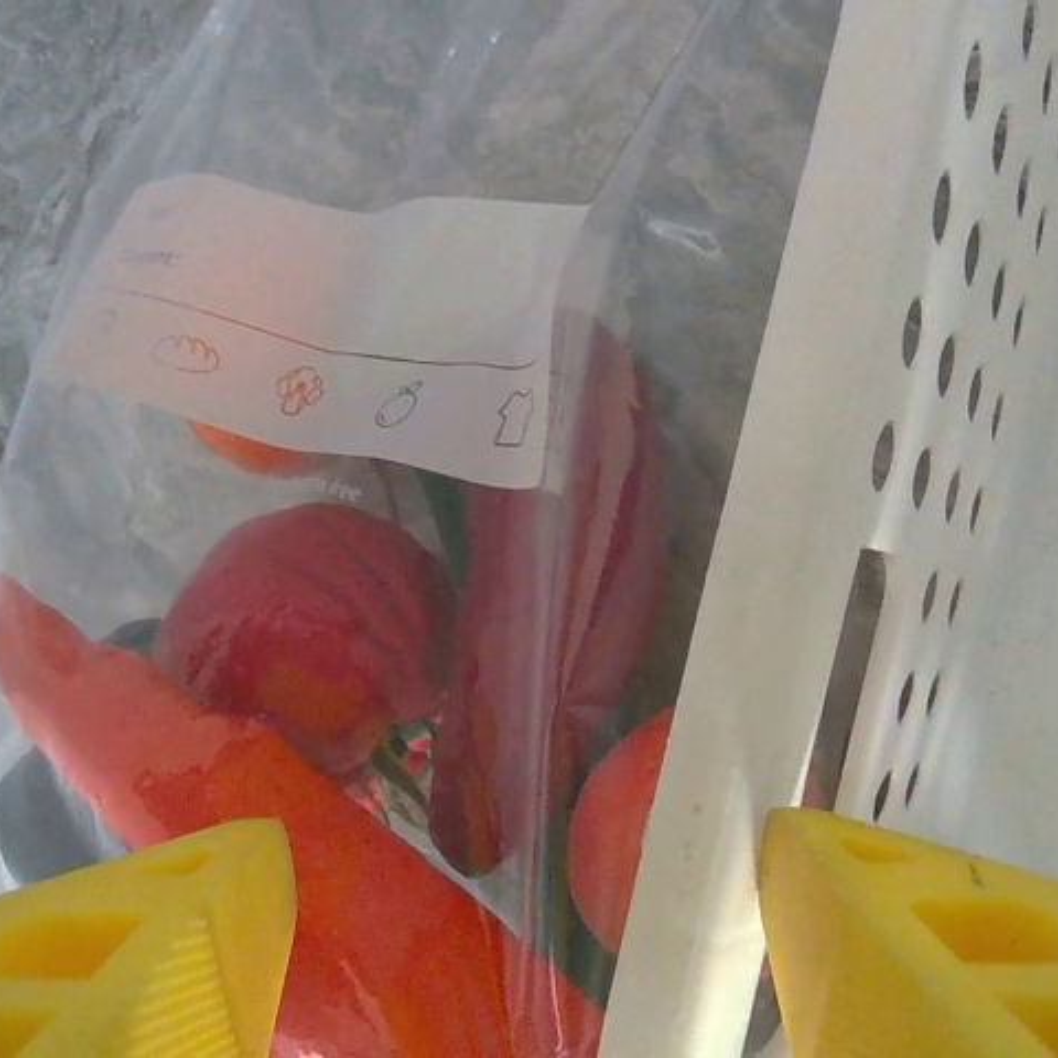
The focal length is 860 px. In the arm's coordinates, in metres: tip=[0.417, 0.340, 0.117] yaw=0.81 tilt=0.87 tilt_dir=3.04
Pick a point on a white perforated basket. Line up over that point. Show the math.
White perforated basket: pixel (955, 441)
Going straight down, the gripper lands at: (808, 786)
Gap right in the picture ~ 0.038 m
Gap up in the picture ~ 0.054 m
Picture right, in the arm's axes = (cos(yaw), sin(yaw)) = (cos(0.81), sin(0.81)) = (0.689, 0.724)
Picture up, in the arm's axes = (-sin(yaw), cos(yaw)) = (-0.724, 0.689)
Move = gap right * picture right + gap up * picture up = 0.038 * (0.689, 0.724) + 0.054 * (-0.724, 0.689) = (-0.013, 0.065) m
Target = tip + move = (0.417, 0.340) + (-0.013, 0.065) = (0.404, 0.405) m
Length of the move = sqrt((-0.013)**2 + 0.065**2) = 0.066 m
Lined up before moving (within 0.02 m)? 0.066 >= 0.02, so no
